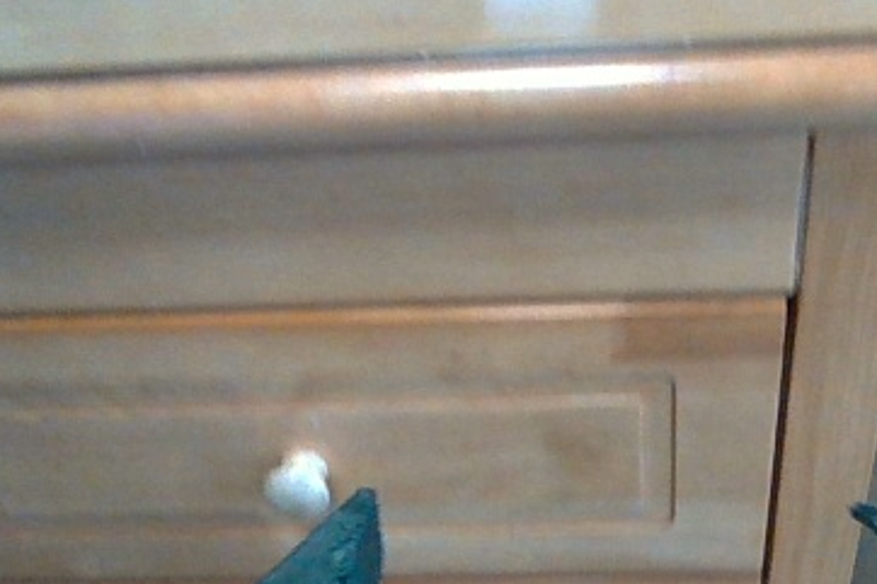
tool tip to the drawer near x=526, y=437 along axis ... 21.8 centimetres
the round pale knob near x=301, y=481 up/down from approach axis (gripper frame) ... down by 17.6 centimetres
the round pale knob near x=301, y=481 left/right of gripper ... left
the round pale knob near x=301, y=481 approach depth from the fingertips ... 20.9 centimetres
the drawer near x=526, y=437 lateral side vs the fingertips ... left
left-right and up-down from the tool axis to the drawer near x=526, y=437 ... left by 2.3 centimetres, down by 16.2 centimetres
